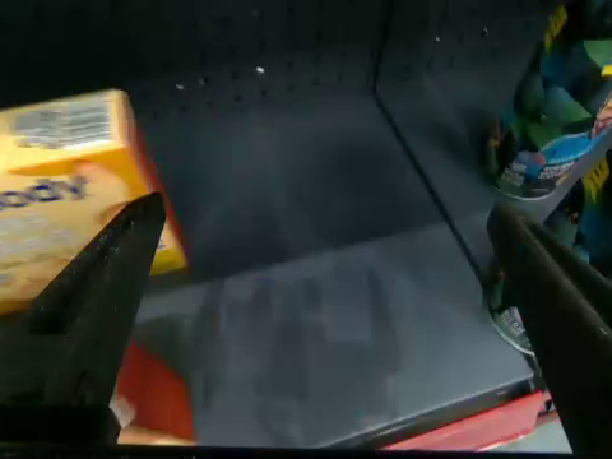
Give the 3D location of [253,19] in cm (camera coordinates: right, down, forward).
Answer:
(-4.1, -16.3, 32.5)

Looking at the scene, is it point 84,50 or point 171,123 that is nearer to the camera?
point 84,50

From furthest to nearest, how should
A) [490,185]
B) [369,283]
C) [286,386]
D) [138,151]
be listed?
[490,185]
[369,283]
[286,386]
[138,151]

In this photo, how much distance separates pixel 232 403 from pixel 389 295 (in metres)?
0.13

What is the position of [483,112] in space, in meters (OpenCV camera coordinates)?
(0.169, -0.111, 0.403)

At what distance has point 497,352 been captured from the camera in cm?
27.8

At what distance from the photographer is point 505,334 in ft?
0.93

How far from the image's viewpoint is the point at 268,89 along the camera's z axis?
0.38 m

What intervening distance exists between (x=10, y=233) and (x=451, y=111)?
1.205 feet

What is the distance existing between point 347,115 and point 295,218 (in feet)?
0.43

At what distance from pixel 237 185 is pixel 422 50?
0.22m

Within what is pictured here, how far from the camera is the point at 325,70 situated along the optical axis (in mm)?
381

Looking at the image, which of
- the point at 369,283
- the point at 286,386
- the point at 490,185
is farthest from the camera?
the point at 490,185

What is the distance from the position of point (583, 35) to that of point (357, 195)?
17.6cm

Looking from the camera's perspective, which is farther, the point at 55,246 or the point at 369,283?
the point at 369,283

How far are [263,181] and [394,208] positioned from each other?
110 millimetres

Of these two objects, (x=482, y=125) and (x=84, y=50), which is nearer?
(x=84, y=50)

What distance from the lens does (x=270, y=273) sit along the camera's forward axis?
0.990ft

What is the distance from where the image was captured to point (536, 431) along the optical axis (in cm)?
28.2

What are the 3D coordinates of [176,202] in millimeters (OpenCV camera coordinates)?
(-104, -22, 333)

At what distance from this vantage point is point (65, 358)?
2.81 inches

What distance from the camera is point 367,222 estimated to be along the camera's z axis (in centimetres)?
33.0

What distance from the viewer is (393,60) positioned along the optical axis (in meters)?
0.39
